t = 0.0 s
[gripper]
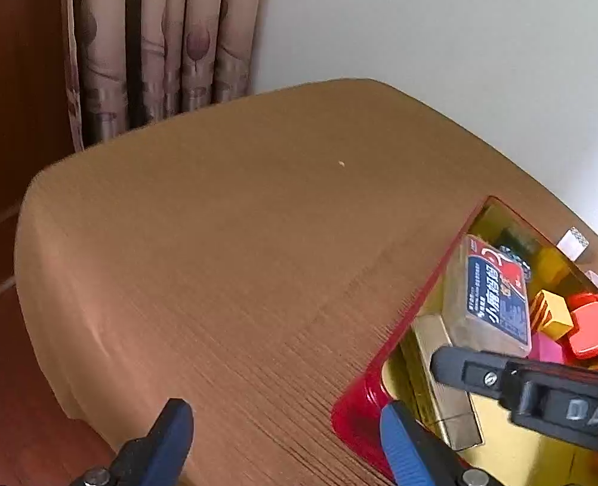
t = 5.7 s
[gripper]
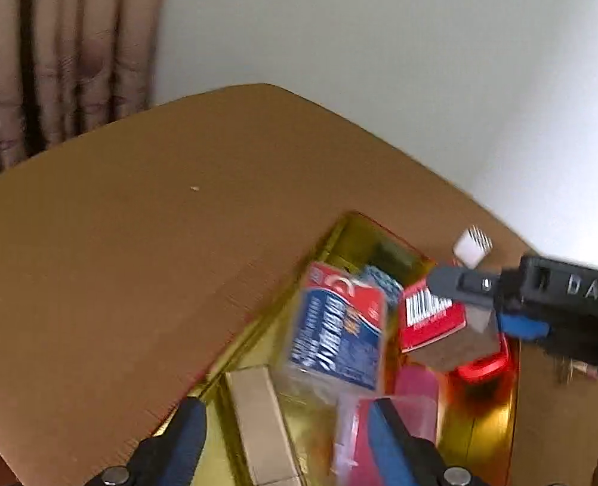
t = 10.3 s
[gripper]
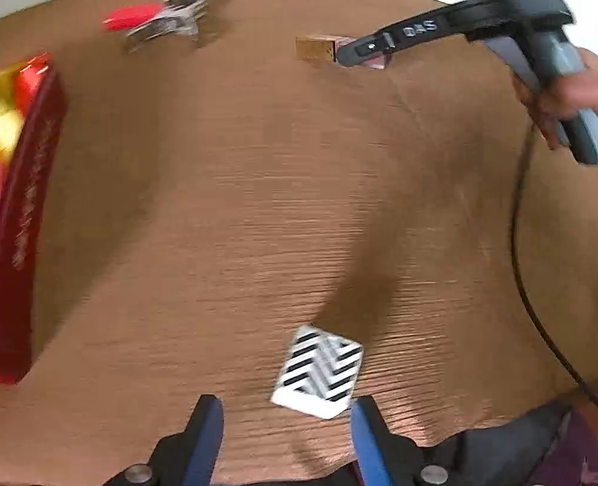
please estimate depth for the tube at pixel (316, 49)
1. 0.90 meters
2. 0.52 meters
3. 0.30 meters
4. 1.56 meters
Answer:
3.
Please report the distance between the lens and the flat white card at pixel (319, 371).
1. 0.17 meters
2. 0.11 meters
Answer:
1.
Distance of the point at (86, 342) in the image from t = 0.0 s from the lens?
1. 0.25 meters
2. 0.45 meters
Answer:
1.
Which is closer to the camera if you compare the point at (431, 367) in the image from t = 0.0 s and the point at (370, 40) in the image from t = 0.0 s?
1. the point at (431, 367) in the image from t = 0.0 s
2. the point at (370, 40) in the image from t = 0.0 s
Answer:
1.
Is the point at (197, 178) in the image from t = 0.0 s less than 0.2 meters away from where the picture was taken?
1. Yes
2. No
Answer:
2.
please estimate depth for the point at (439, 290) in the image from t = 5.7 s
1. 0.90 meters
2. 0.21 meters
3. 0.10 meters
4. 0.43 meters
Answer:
2.
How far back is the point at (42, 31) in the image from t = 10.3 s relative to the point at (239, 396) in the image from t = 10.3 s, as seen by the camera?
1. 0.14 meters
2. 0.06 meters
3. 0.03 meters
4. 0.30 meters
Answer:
1.
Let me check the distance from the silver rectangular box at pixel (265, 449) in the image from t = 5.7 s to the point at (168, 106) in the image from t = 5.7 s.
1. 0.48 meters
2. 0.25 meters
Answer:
1.
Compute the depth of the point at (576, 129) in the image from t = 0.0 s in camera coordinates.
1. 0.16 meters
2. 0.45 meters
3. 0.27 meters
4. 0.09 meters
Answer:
2.
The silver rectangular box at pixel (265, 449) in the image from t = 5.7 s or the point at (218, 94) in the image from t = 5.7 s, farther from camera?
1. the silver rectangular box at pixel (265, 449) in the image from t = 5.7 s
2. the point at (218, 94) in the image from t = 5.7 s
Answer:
2.
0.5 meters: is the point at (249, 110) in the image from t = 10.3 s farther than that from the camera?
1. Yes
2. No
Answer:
2.
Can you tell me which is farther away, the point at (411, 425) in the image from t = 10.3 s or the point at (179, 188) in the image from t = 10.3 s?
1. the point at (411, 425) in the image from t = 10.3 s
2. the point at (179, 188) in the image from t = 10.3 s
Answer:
2.
